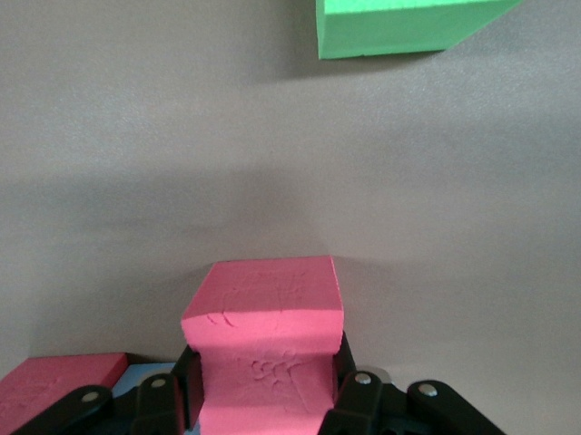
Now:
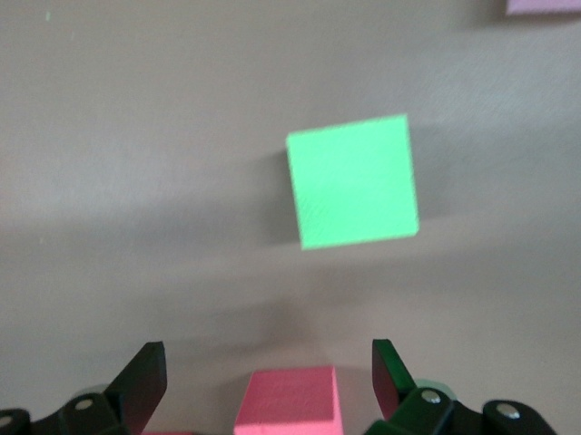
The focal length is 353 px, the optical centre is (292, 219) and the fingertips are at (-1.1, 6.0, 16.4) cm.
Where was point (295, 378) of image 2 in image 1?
[279, 269]
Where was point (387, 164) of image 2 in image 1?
out of view
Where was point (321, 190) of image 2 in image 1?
out of view
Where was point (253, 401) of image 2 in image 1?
[214, 290]
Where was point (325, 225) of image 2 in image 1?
out of view
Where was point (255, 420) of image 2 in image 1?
[215, 310]
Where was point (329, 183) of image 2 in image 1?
out of view
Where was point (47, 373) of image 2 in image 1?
out of view
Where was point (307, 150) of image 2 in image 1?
out of view
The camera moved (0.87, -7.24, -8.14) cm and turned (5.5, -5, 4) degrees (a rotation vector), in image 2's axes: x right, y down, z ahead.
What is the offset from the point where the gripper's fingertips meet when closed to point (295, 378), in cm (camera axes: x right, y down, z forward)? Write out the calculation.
Same point in image 1: (279, 269)
Lens distortion: small
With the camera's turn undone = (279, 269) rotated by (-5.5, 5, -4) degrees = (315, 304)
Disparity in y = 304 − 378 = -74 px
Pixels from centre = 304 − 219 = 85 px
Depth = (focal length × move down − pixels from centre × move ahead) / disparity = (353 × (-7.24) − 85 × (-8.14)) / (-74) = (-2555.72 − (-691.9)) / (-74) = -1863.82 / (-74) = 25.2 cm
Right of the camera = (x − centre x) × depth / focal length = (295 − 292) × 25.2 / 353 = 0.2 cm
Down from the camera = (y − centre y) × depth / focal length = (378 − 219) × 25.2 / 353 = 11.4 cm
Offset = (right, down, depth) − fingertips = (0.2, 11.4, 25.2) − (-1.1, 6.0, 16.4) = (1.3, 5.4, 8.8) cm
Between the fingers? no
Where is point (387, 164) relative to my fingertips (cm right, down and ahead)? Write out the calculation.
Same point in image 1: out of view, so can't triangulate
Depth ≈ 17.6 cm
Right of the camera = (x − centre x) × depth / focal length = (387 − 292) × 17.6 / 353 = 4.7 cm
Down from the camera = (y − centre y) × depth / focal length = (164 − 219) × 17.6 / 353 = -2.7 cm
Offset = (right, down, depth) − fingertips = (4.7, -2.7, 17.6) − (-1.1, 6.0, 16.4) = (5.8, -8.7, 1.2) cm
Between the fingers? no
